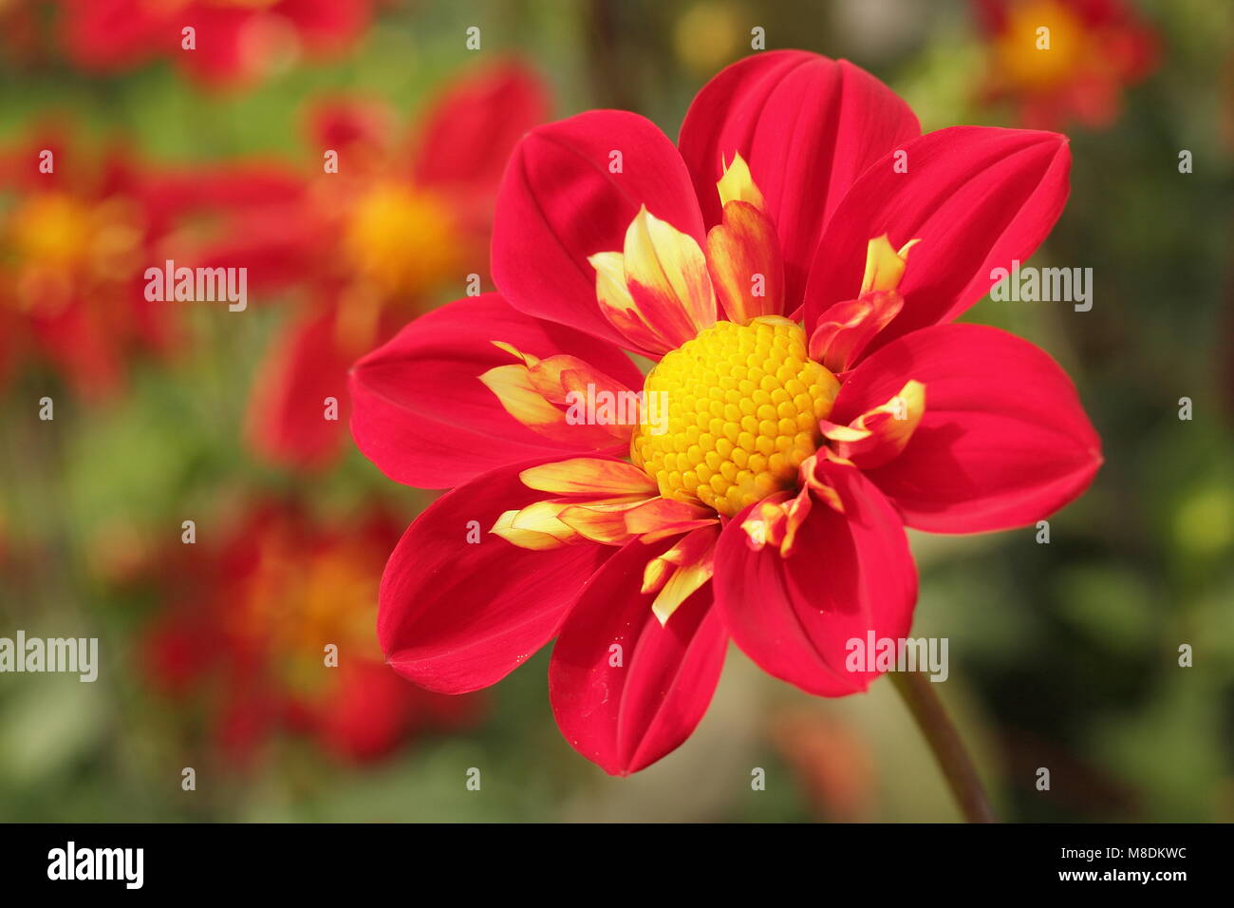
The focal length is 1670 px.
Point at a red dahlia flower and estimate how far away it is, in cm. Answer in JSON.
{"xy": [728, 410], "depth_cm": 18.4}
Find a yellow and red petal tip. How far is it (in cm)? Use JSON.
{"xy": [588, 477], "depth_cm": 18.7}
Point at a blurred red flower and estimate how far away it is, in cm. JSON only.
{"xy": [363, 239], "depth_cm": 35.0}
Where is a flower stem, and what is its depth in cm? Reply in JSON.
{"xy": [944, 744], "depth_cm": 18.4}
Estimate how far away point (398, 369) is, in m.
0.20
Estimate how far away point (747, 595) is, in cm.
17.6
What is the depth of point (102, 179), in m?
0.38
